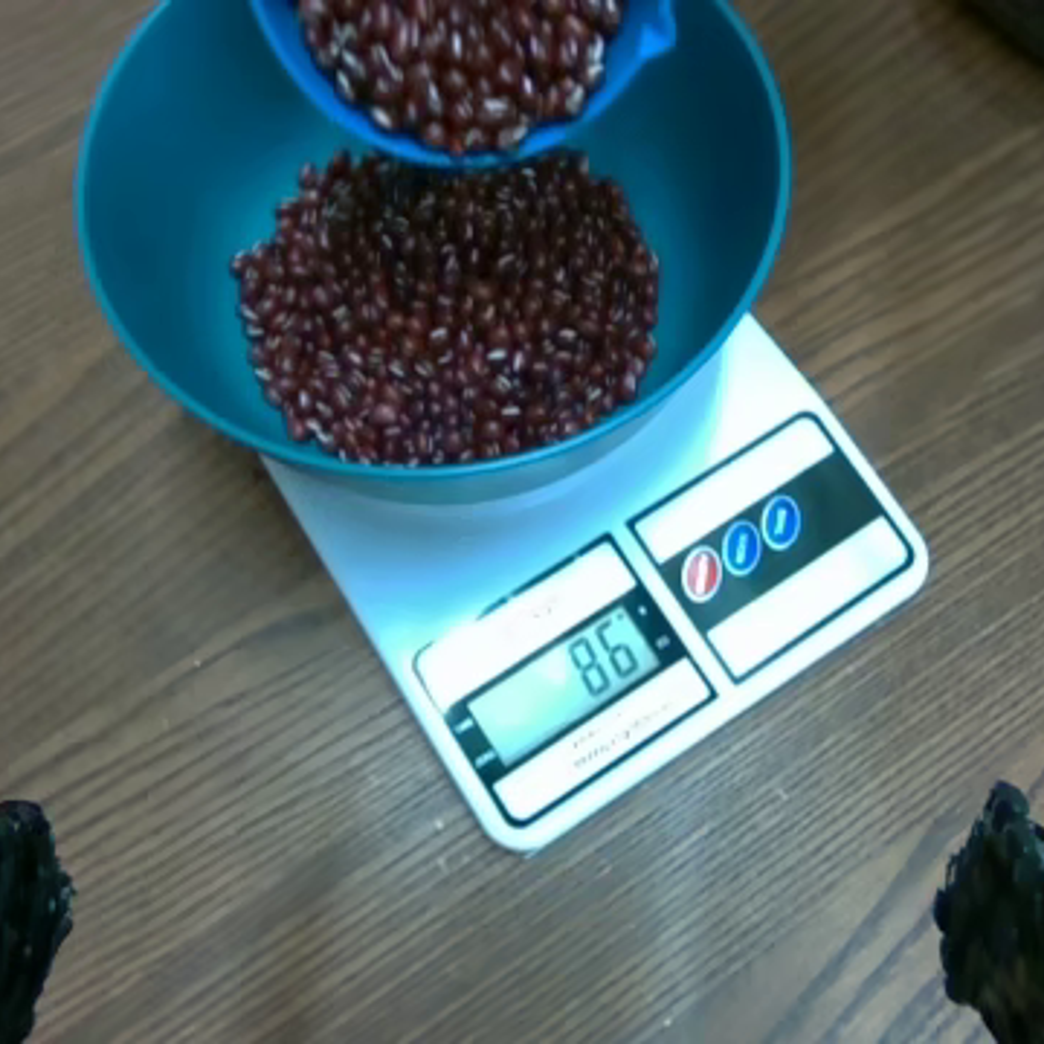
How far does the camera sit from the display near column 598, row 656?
10.5 in

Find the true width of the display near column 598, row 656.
0.8 in

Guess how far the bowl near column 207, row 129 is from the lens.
10.2 in

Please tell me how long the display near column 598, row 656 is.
2.0 in

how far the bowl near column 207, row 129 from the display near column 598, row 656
7.2 in

